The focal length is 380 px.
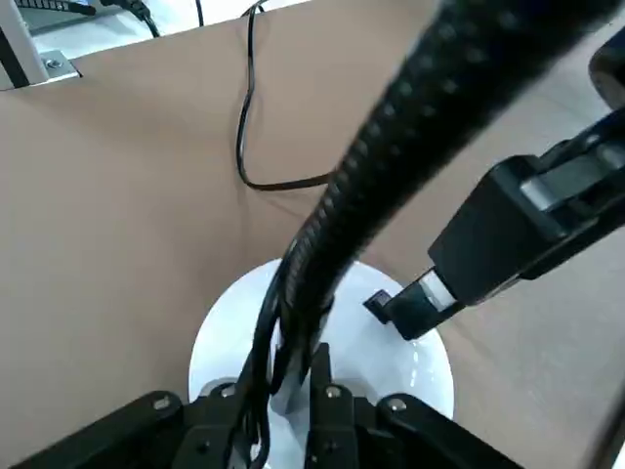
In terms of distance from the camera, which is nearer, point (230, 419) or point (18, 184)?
point (230, 419)

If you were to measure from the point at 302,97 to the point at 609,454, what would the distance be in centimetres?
33.7

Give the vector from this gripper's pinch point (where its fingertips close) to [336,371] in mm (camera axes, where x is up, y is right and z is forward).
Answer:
(-19, 20, 45)

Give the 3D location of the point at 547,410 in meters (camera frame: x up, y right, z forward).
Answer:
(-0.098, 0.133, 0.214)

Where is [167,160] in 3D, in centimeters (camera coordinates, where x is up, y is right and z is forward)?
(5.9, -10.9, 28.2)

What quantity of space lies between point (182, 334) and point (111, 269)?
0.061 metres

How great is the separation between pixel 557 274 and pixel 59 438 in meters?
0.318

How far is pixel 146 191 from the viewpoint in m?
0.262

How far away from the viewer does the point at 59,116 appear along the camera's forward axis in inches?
11.40

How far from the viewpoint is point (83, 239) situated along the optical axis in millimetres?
233

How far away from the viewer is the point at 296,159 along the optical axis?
0.303 meters

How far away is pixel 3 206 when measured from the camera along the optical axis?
23.7cm

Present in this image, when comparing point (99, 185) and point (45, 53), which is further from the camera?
point (45, 53)

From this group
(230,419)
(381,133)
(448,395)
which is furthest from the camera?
(448,395)

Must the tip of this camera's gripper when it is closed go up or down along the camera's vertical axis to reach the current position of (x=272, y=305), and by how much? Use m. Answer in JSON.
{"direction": "up", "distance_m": 0.034}

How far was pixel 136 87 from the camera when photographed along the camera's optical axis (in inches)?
12.73

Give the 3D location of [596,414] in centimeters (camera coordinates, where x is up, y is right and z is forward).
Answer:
(-10.1, 16.3, 21.8)

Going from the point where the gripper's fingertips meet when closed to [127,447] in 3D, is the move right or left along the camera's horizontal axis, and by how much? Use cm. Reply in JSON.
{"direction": "left", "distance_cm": 3.7}

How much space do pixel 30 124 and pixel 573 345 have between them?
16.16 inches

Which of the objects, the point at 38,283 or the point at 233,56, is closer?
the point at 38,283

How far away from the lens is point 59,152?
0.269 metres

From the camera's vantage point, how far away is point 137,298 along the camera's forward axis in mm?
217

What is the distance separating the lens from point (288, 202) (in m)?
0.276

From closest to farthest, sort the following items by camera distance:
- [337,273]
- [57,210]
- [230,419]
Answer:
[337,273] < [230,419] < [57,210]

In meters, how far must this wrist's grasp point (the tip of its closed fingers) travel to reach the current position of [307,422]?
0.045

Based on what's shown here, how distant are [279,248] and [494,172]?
0.520ft

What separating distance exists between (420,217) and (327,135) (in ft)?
0.354
